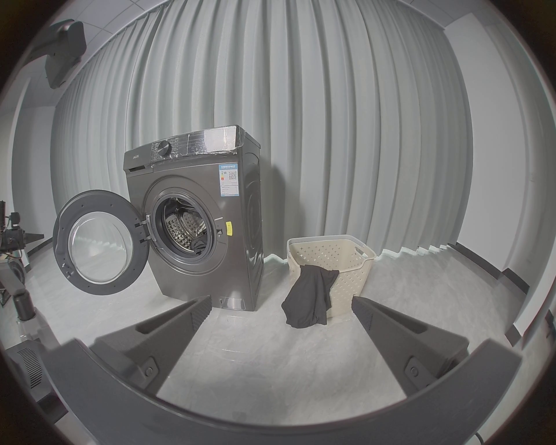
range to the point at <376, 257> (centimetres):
116.0
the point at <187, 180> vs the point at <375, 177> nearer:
point at <187, 180>
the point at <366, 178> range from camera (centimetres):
97.3
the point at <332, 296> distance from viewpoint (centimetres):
60.1
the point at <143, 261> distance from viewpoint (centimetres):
54.8
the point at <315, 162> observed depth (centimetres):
96.0
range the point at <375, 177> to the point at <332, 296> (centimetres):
88.0
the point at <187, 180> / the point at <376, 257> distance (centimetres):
145.0
